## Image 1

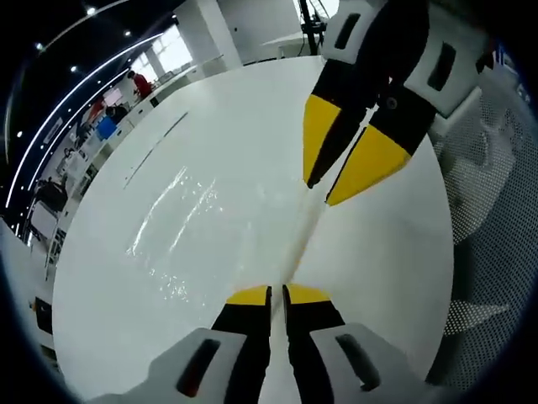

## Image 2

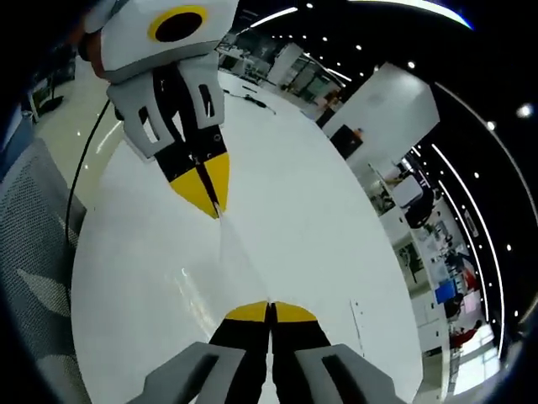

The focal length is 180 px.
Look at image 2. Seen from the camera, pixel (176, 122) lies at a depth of 16.1 inches.
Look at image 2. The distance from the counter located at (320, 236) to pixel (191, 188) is 16.4 inches.
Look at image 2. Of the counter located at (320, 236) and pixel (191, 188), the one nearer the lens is pixel (191, 188).
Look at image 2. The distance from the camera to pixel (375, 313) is 16.8 inches.
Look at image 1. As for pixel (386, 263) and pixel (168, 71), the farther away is pixel (168, 71).
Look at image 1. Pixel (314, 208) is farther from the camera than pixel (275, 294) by 1.4 inches.
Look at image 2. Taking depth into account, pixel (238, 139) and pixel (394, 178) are 89.3 inches apart.
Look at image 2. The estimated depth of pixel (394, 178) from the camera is 75.4 inches.
